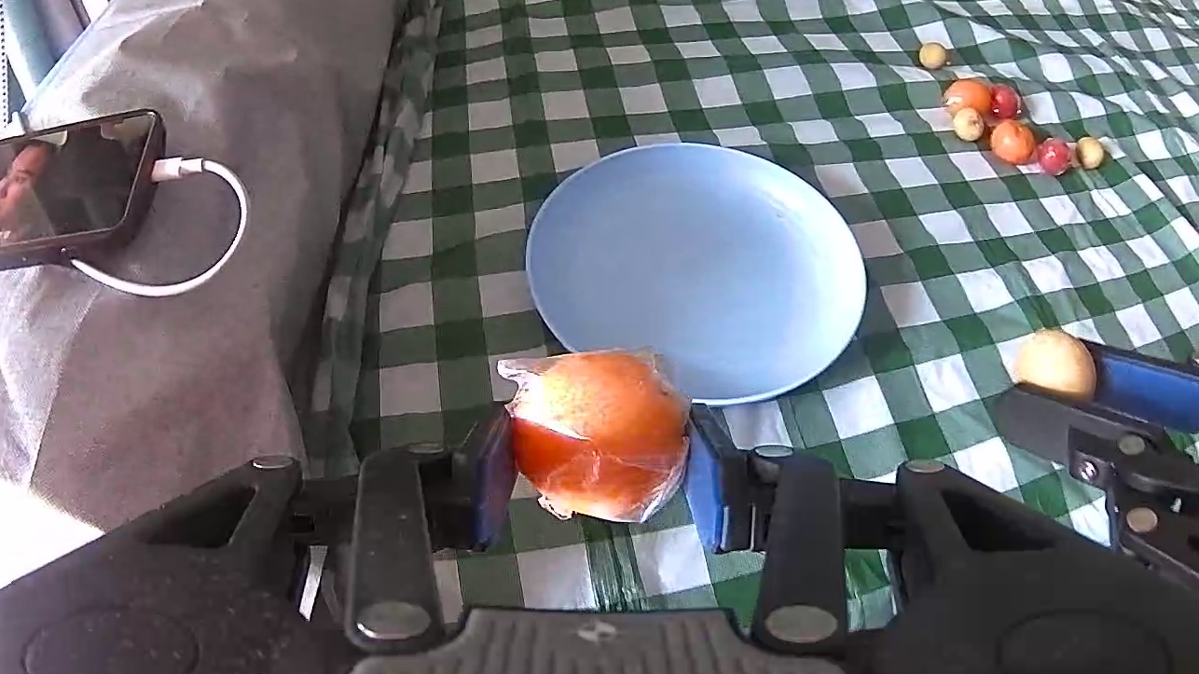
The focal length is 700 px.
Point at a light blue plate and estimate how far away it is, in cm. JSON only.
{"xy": [702, 254], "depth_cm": 42.4}
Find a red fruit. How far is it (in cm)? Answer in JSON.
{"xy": [1054, 152], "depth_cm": 46.8}
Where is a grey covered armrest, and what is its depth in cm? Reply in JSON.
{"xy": [256, 26], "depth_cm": 35.2}
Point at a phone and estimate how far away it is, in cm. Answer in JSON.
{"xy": [54, 195], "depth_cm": 22.7}
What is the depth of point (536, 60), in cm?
56.8
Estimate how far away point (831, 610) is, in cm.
6.2
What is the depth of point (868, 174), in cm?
48.3
